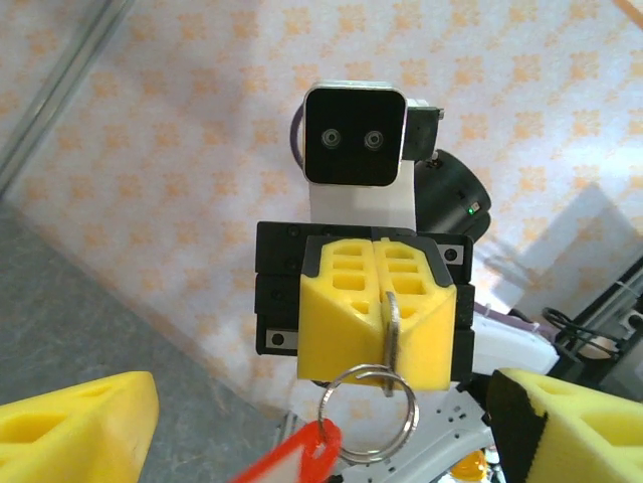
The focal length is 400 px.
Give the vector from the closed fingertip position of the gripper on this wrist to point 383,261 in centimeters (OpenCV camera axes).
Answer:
(2.3, -2.8, 4.8)

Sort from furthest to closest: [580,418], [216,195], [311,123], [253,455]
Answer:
1. [216,195]
2. [253,455]
3. [311,123]
4. [580,418]

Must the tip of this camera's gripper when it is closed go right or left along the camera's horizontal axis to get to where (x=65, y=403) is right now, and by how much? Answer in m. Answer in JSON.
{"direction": "left", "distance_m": 0.049}

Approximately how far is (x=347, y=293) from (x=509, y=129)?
707 mm

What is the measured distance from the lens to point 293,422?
796 millimetres

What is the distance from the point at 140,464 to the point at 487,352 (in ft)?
1.087

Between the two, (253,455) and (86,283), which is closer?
(253,455)

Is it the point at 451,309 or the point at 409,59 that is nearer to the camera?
the point at 451,309

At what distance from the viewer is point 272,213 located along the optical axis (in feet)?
2.476

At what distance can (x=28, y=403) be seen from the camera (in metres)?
0.075

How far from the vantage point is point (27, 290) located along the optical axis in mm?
594

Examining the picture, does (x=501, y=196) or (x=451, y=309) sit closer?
(x=451, y=309)

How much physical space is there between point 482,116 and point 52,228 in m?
0.852

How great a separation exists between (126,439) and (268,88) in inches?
28.01

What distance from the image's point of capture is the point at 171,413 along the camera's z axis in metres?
0.598

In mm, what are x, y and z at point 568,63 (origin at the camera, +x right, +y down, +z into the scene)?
(435, -309, 677)

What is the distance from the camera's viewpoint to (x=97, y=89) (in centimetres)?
73.0

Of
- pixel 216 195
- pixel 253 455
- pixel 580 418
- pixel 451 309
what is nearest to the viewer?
pixel 580 418

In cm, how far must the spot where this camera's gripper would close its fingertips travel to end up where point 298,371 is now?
3.4

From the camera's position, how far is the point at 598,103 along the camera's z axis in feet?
2.246

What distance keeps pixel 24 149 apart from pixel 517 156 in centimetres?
91.5

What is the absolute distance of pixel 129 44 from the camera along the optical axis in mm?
713

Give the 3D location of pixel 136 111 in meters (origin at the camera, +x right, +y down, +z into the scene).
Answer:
(-0.338, -0.245, 0.734)

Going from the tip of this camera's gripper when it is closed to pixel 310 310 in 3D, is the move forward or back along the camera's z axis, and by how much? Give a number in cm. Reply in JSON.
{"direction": "forward", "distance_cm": 2.8}

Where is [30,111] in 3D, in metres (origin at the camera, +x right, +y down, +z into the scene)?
(-0.522, -0.239, 0.714)

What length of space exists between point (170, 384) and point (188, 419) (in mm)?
66

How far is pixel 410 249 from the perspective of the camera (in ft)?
0.497
